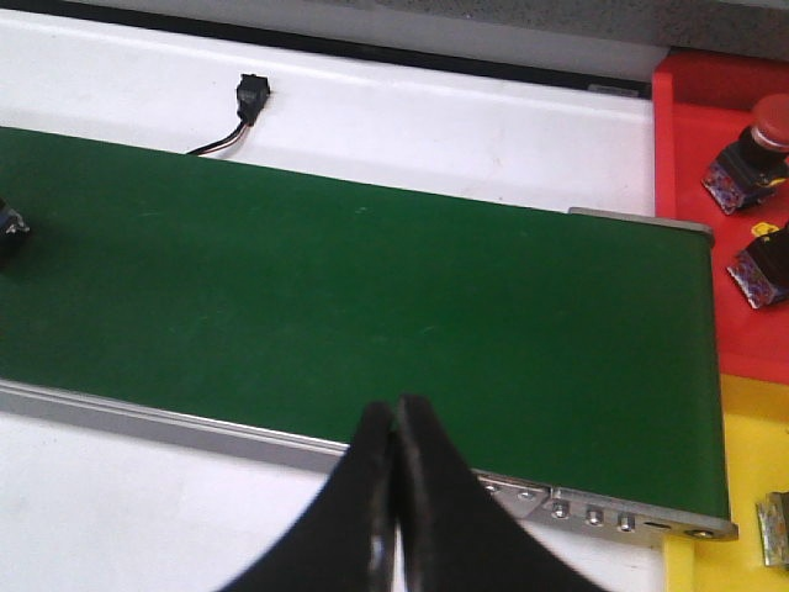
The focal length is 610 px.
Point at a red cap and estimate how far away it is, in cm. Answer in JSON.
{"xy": [771, 111], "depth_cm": 36.0}
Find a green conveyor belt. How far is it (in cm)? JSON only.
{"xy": [273, 299], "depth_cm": 31.0}
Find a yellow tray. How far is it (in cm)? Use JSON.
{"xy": [699, 566], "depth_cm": 31.0}
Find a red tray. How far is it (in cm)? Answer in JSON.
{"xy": [705, 93], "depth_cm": 45.3}
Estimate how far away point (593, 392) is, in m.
0.286
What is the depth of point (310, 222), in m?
0.333
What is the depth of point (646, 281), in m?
0.315
